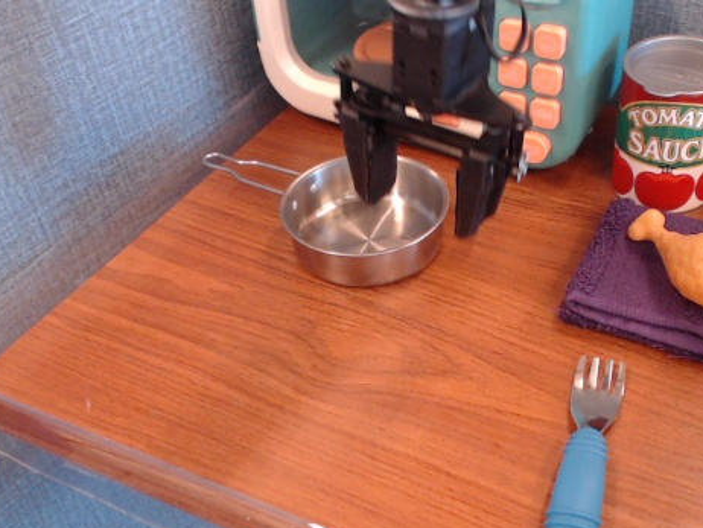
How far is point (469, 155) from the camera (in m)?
0.420
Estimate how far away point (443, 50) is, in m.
0.400
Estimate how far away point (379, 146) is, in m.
0.464
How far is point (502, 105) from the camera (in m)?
0.422
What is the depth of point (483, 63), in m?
0.434
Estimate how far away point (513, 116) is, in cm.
41.5
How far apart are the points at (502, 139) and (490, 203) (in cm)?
4.4
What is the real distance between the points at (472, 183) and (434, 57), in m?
0.058
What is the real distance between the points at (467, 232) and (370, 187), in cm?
6.0
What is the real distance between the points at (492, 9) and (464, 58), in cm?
2.7
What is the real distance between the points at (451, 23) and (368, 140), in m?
0.080
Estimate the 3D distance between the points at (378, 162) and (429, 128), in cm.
4.0
